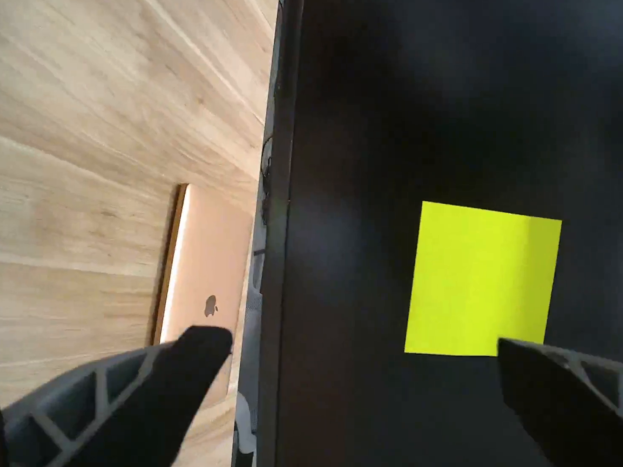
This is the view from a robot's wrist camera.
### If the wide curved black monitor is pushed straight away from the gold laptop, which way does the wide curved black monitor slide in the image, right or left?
right

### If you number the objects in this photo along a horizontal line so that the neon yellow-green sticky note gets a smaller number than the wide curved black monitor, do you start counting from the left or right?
left

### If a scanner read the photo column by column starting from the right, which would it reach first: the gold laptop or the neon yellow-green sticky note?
the neon yellow-green sticky note

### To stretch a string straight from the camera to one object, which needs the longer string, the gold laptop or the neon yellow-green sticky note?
the gold laptop

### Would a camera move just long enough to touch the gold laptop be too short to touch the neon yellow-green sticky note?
no

